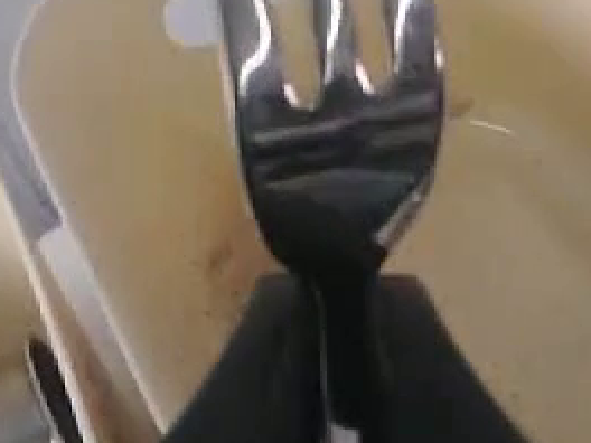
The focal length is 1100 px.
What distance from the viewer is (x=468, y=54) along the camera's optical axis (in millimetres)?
406

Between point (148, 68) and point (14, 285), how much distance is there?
0.079 m

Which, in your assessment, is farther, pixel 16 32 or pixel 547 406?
pixel 16 32

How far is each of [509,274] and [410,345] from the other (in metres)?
0.295

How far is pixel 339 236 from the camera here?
10.9cm

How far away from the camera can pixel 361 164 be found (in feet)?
0.351

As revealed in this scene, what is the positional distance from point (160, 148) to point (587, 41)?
0.471 feet

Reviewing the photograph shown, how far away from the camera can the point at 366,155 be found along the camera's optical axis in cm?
10.7

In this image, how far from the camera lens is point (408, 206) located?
0.109 meters

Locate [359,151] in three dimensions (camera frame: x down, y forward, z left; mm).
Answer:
(-7, 107, -6)

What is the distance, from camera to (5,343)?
15.07 inches

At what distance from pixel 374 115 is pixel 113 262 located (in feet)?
0.545

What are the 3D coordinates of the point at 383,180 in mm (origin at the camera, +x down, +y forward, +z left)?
(-4, 108, -9)

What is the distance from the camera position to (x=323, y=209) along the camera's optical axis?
0.354 feet

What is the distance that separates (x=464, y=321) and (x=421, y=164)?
0.918 feet

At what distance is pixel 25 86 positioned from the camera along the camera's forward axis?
0.286 meters

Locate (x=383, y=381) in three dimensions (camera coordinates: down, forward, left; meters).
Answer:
(0.013, 0.094, -0.007)

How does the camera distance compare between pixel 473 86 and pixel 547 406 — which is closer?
pixel 547 406

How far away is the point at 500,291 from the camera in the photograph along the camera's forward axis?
15.16 inches

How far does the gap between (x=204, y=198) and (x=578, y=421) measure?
14.4 cm
